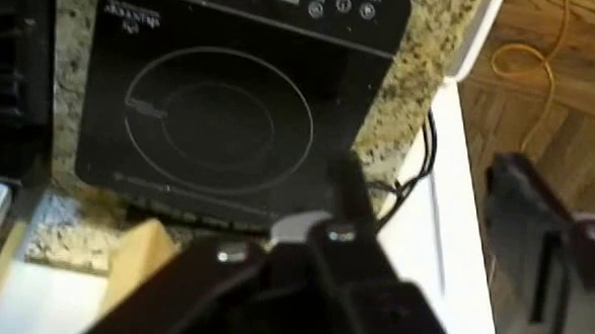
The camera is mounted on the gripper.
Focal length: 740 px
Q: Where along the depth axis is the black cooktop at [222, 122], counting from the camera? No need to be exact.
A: 81 centimetres.
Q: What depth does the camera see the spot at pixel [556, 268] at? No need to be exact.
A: 13 centimetres.
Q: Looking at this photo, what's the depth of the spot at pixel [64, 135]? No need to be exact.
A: 90 centimetres.
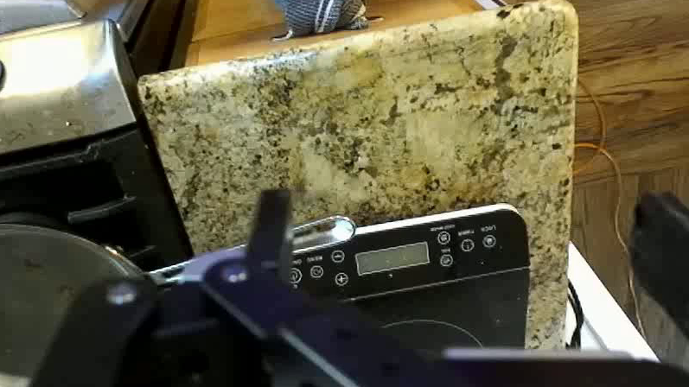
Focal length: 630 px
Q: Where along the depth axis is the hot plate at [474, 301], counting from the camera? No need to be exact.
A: 70 centimetres.
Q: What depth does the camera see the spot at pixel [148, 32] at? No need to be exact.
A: 70 centimetres.
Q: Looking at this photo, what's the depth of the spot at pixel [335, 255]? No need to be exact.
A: 66 centimetres.
